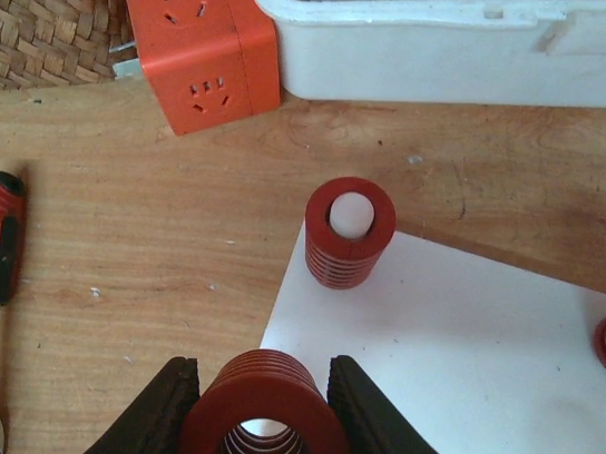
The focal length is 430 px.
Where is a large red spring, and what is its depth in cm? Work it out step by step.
Position in the image: (349, 210)
Opposite edges: (305, 233), (393, 233)
Span in pixels = 393 - 305 = 88 px
Physical span: about 2.9 cm
Depth = focal length * physical span / span in pixels = 430 * 2.9 / 88 = 14.2 cm
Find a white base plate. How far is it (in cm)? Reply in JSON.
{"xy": [476, 342], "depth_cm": 17.6}
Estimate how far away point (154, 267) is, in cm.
21.3
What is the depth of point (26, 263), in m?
0.219
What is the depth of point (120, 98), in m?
0.246
